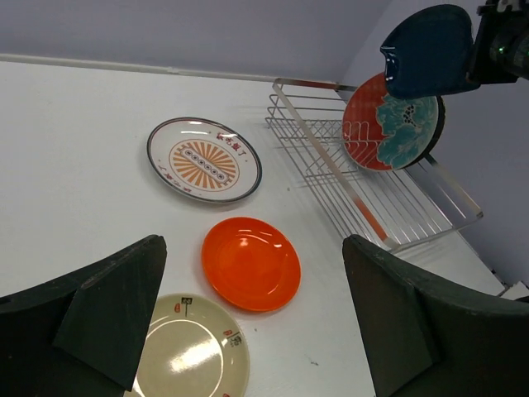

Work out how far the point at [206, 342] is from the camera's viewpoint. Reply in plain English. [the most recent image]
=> It's about 38.2 centimetres away.
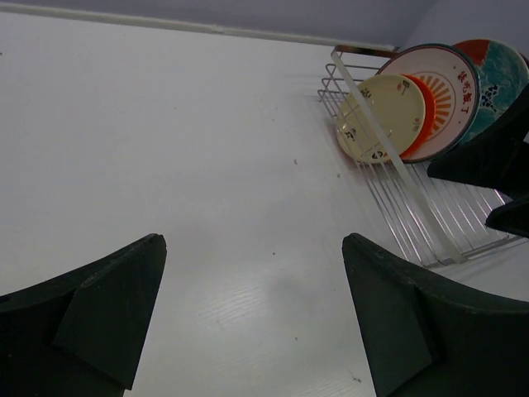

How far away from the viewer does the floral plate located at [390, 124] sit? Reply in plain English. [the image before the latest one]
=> I'd estimate 69.9 centimetres.
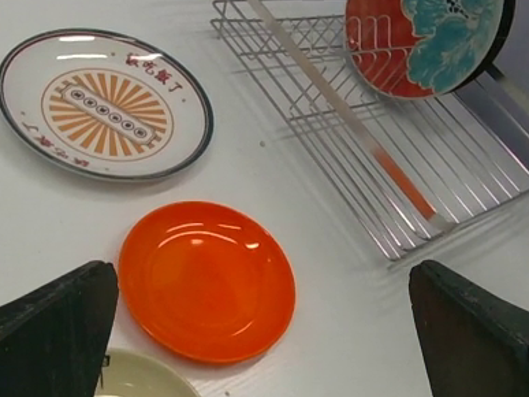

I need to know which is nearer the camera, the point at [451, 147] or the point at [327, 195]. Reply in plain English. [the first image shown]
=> I'd say the point at [327, 195].
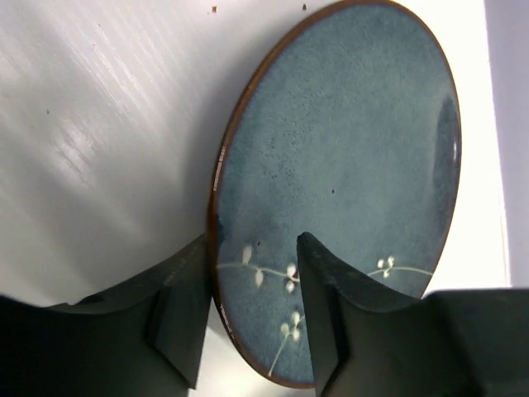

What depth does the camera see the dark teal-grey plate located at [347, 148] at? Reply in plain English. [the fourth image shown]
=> It's about 18.5 centimetres away.
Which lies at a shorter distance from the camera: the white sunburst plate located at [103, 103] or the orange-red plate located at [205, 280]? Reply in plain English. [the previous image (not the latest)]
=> Should be the orange-red plate.
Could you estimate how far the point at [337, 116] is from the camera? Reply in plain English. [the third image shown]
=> It's 67.3 centimetres away.
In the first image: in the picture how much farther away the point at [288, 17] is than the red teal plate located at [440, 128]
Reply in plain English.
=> 14.3 centimetres, approximately.
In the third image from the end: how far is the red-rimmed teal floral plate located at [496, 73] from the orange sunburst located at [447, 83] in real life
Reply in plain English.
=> They're about 11.2 centimetres apart.
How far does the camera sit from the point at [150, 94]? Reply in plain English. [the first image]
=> Approximately 62.9 centimetres.
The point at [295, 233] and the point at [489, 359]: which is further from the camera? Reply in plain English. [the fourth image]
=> The point at [295, 233] is further.
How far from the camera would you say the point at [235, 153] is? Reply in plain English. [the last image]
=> Roughly 13.6 centimetres.
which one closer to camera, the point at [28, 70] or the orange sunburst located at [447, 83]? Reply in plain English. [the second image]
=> The point at [28, 70] sits closer.
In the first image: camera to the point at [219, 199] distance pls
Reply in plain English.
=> Around 52.7 centimetres.
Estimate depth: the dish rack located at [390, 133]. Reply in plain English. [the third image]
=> Estimated at 69.8 centimetres.
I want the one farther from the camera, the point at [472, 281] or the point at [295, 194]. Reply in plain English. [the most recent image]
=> The point at [472, 281], by depth.
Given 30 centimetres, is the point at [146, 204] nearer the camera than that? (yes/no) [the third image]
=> No.
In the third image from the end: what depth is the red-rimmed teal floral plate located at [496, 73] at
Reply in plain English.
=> The camera is 54.9 centimetres from the red-rimmed teal floral plate located at [496, 73].
